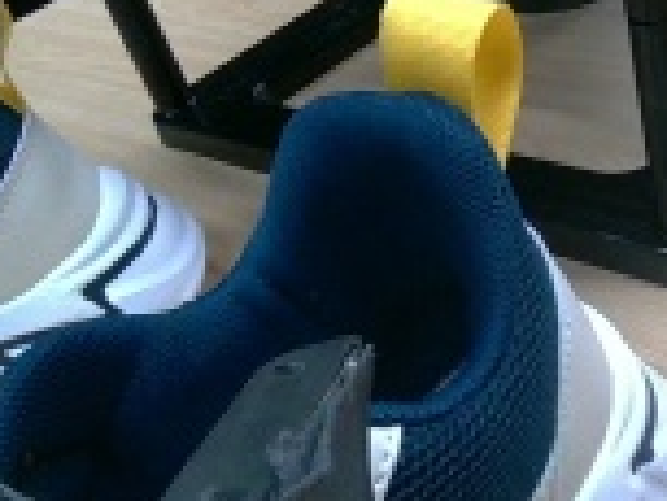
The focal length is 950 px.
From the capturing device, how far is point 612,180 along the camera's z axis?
0.926ft

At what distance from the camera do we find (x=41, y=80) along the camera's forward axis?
0.545 metres

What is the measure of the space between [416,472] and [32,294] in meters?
0.189

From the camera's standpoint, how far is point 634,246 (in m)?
0.258

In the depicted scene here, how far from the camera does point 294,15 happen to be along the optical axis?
1.690 ft

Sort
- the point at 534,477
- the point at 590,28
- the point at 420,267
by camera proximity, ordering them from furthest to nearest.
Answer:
1. the point at 590,28
2. the point at 420,267
3. the point at 534,477

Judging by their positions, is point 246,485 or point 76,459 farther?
point 76,459

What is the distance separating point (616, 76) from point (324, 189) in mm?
225

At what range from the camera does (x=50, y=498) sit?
145mm

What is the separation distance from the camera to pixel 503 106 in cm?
16.7

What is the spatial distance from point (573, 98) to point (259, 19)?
0.718 feet

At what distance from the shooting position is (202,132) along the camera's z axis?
0.405m

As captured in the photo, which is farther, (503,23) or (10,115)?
(10,115)

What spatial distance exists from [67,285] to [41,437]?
5.89 inches

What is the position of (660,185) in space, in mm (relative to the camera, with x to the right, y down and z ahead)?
(87, -18, 244)

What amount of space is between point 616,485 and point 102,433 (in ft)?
0.294

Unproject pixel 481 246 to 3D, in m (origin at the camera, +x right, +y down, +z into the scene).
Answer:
(0.023, -0.001, 0.148)

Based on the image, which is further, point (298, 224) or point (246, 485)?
point (298, 224)

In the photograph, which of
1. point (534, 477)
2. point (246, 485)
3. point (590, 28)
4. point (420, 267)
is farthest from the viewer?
point (590, 28)

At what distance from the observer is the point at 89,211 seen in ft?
0.978

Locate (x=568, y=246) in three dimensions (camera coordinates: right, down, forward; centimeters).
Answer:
(7.0, -0.2, 27.7)

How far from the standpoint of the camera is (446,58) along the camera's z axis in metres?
0.158

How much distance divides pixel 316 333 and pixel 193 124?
0.812 ft
